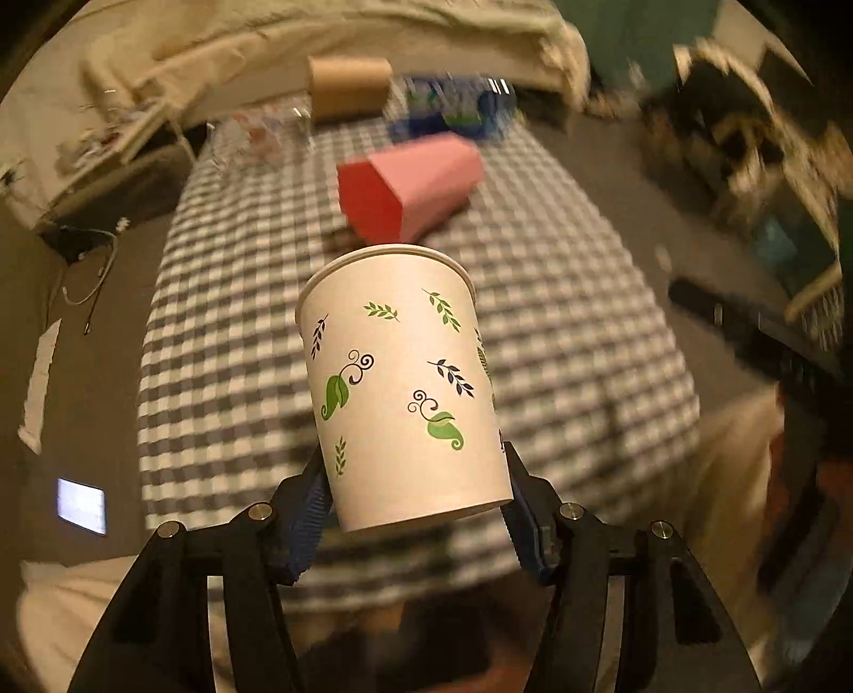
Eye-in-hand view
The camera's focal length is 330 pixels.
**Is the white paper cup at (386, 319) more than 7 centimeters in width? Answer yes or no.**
No.

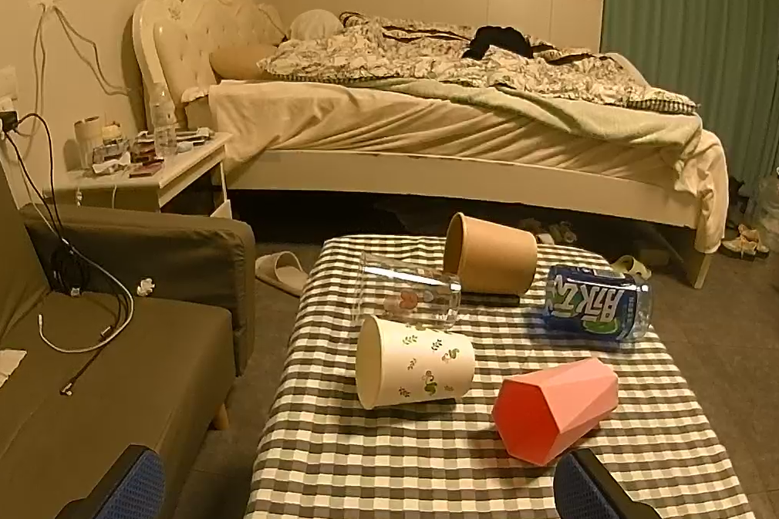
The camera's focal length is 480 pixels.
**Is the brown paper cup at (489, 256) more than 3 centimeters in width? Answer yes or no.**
Yes.

